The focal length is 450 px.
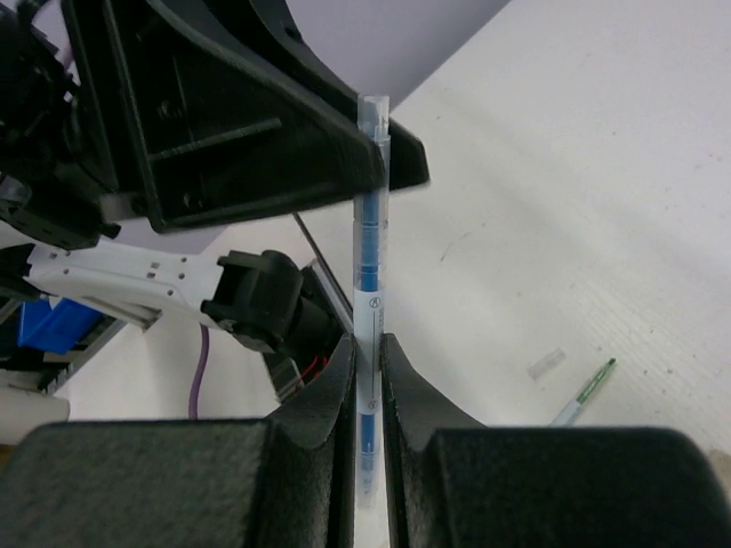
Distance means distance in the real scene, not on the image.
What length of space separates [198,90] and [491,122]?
0.457 meters

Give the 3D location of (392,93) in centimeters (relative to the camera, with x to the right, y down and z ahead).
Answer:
(2.7, -28.5, 67.9)

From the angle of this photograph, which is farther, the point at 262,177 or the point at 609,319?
the point at 609,319

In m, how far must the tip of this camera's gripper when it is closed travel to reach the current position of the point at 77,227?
0.198

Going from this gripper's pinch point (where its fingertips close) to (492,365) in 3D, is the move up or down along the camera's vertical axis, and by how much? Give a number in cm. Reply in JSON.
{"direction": "down", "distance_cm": 5.8}

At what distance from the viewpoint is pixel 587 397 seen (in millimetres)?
351

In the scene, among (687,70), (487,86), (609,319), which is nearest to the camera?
(609,319)

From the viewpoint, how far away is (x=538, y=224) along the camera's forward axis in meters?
0.441

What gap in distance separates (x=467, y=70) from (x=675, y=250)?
0.367 m

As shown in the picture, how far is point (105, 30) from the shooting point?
0.468 ft

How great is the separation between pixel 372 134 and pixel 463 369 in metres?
0.335

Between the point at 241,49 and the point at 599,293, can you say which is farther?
the point at 599,293

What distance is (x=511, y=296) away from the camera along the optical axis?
424mm

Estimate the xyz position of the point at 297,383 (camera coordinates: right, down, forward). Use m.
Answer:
(-0.086, 0.114, 0.503)

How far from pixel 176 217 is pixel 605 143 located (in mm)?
431

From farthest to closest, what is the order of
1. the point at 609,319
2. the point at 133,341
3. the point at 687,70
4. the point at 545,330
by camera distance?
1. the point at 133,341
2. the point at 687,70
3. the point at 545,330
4. the point at 609,319

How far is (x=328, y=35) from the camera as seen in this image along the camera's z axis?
23.34 inches

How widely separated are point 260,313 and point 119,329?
0.511 metres

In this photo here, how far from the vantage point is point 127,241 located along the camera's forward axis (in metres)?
0.661

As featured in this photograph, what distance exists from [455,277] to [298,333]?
171 mm

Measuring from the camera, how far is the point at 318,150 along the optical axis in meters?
0.119

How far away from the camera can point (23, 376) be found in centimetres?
158.4

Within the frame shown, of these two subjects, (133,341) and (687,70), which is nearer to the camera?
(687,70)

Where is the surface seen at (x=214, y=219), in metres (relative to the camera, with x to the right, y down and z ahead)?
(-0.051, -0.020, 0.144)

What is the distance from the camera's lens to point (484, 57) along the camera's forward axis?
58.9 cm

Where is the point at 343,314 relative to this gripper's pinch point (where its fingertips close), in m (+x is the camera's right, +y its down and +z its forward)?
(-0.035, 0.021, 0.370)

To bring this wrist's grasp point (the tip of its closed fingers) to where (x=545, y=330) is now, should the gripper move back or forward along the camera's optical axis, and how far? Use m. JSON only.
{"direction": "forward", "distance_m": 0.243}
